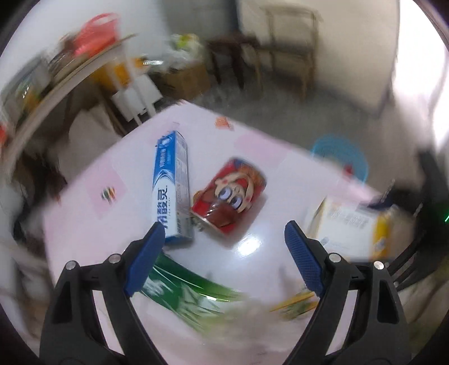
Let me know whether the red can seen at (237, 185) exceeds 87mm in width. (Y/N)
N.

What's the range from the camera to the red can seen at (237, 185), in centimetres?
20.0cm.

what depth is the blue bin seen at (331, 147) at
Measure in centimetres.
63.9cm.

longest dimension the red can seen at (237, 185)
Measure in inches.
3.5in.

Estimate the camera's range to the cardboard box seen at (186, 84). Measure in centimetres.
121.9cm.

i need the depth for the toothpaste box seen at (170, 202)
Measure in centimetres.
22.9cm.

